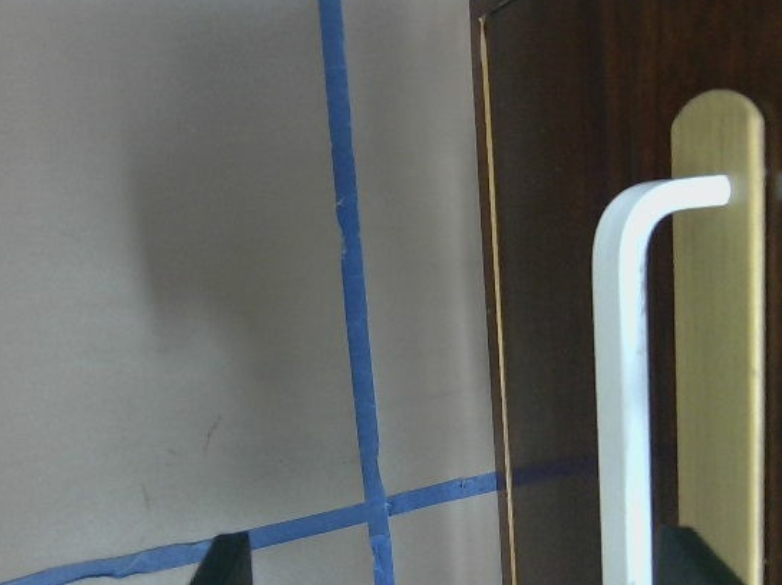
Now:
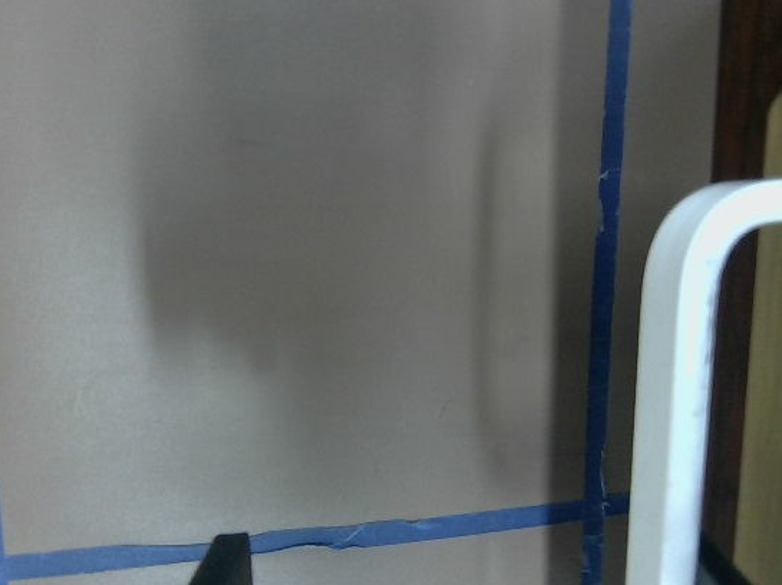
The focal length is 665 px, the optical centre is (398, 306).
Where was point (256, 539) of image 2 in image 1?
[36, 577]
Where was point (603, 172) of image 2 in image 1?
[339, 200]
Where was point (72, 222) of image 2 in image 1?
out of view
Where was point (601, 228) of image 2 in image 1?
[344, 251]
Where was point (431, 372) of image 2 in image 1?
[191, 401]
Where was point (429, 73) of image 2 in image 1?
[149, 125]
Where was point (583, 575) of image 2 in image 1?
[375, 574]
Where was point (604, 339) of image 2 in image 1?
[363, 352]
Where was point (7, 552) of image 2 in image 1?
out of view
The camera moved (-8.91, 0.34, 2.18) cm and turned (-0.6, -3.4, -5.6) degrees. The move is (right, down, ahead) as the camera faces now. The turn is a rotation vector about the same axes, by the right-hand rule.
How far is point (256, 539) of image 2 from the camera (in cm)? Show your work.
In image 1: (36, 577)
Lens distortion: small
With the camera's turn undone = (36, 577) rotated by (0.6, 3.4, 5.6) degrees = (64, 527)
Disparity in x = 64 − 256 = -192 px
Pixels from centre = 64 − 398 = -334 px
Depth = (focal length × move right − pixels from centre × move ahead) / disparity = (665 × (-8.91) − (-334) × 2.18) / (-192) = (-5925.15 − (-728.12)) / (-192) = -5197.03 / (-192) = 27.1 cm
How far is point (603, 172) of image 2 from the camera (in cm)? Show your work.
In image 1: (339, 200)
Lens distortion: small
With the camera's turn undone = (339, 200) rotated by (0.6, 3.4, 5.6) degrees = (389, 190)
Disparity in x = 389 − 603 = -214 px
Pixels from centre = 389 − 398 = -9 px
Depth = (focal length × move right − pixels from centre × move ahead) / disparity = (665 × (-8.91) − (-9) × 2.18) / (-214) = (-5925.15 − (-19.62)) / (-214) = -5905.53 / (-214) = 27.6 cm
